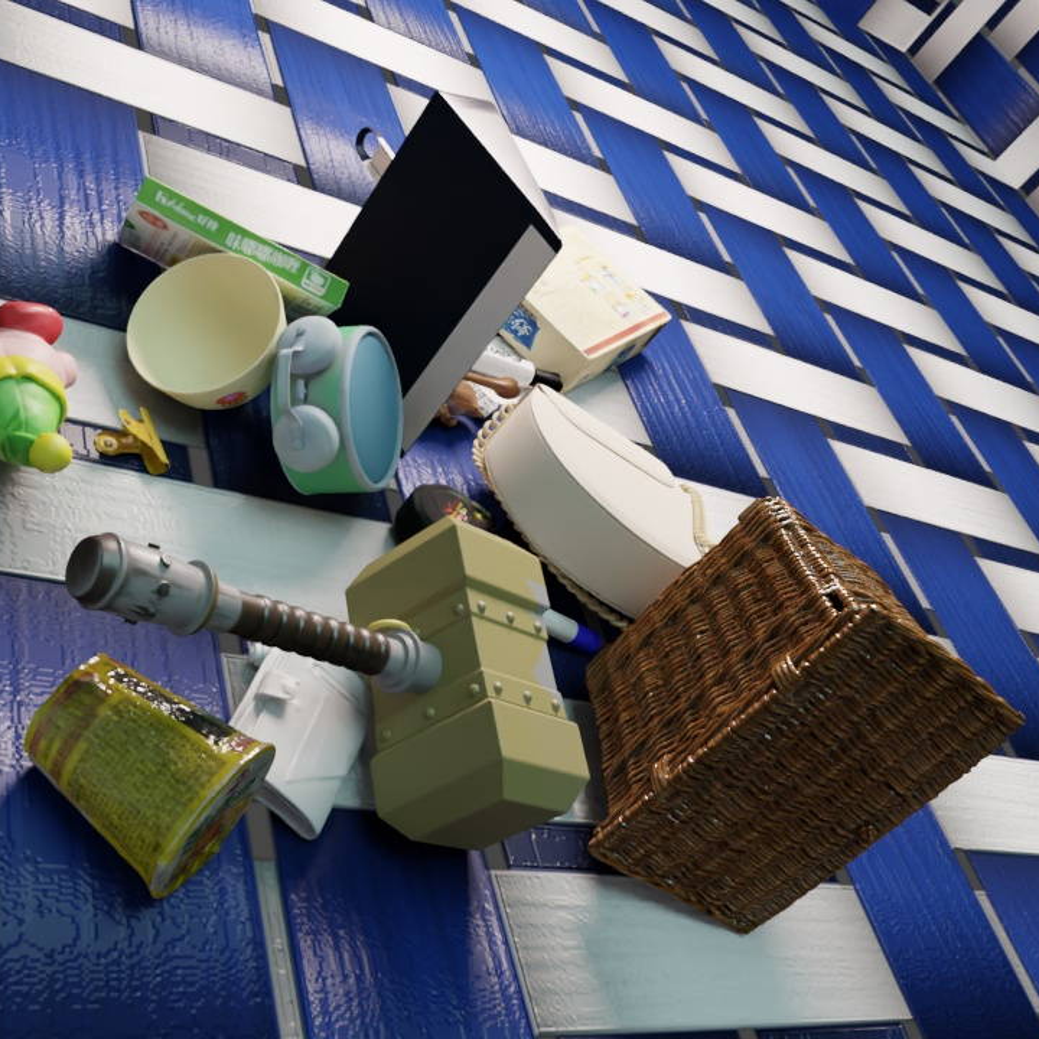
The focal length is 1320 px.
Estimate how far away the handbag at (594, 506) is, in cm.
107.3
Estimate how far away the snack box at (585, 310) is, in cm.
136.0
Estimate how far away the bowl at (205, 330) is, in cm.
98.1
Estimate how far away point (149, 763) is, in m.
0.656
